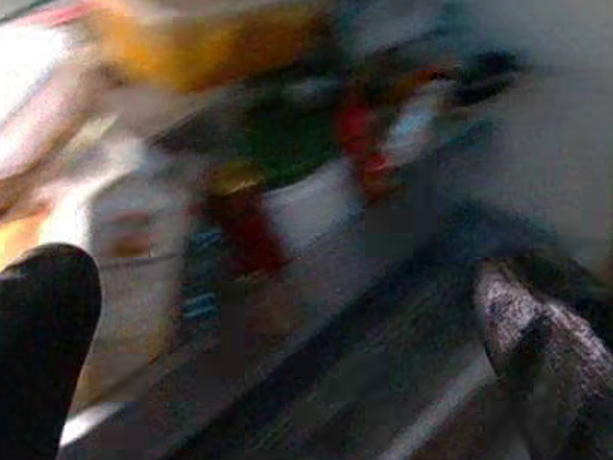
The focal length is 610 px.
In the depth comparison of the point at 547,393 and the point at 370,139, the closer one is the point at 547,393.
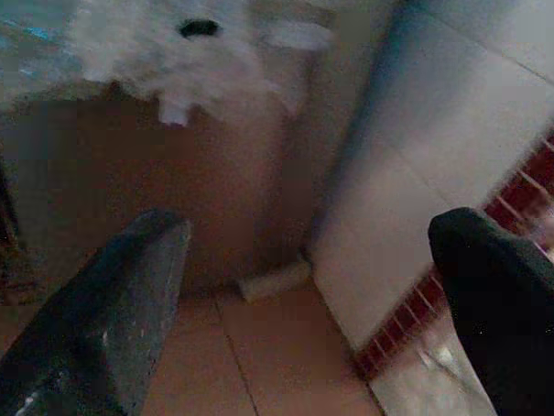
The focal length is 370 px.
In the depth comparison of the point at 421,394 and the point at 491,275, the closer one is the point at 491,275.
